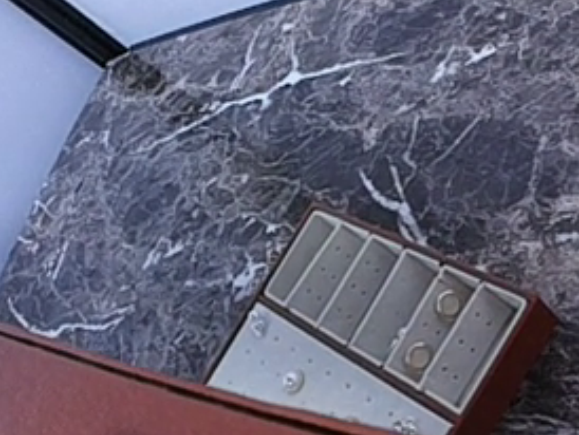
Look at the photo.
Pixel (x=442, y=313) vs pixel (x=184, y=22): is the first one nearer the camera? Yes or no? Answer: yes
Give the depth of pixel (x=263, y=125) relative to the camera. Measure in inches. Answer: ~20.3 inches
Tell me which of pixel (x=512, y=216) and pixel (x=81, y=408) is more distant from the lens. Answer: pixel (x=512, y=216)
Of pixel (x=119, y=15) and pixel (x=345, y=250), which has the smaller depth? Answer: pixel (x=345, y=250)
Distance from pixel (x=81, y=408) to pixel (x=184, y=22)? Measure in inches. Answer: ~27.1 inches
